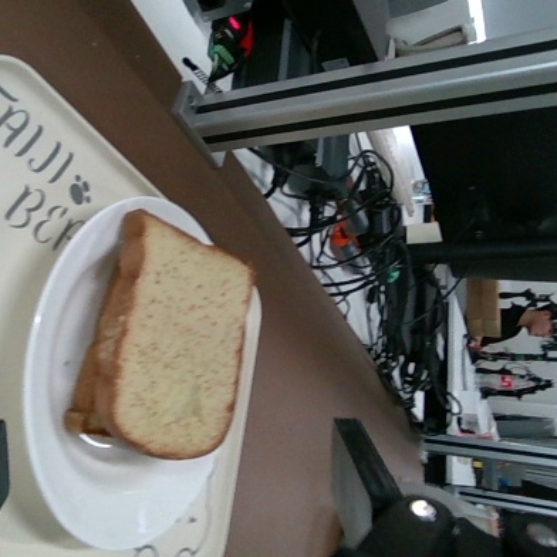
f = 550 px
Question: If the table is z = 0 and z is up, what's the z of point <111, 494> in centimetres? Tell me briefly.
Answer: Its height is 1.9 centimetres.

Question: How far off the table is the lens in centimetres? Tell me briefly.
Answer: The camera is at 25.8 centimetres.

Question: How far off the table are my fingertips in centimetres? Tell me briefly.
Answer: I'd estimate 16.2 centimetres.

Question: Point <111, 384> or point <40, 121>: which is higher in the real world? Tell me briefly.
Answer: It's point <111, 384>.

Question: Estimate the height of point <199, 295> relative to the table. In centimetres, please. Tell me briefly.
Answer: Its height is 6.4 centimetres.

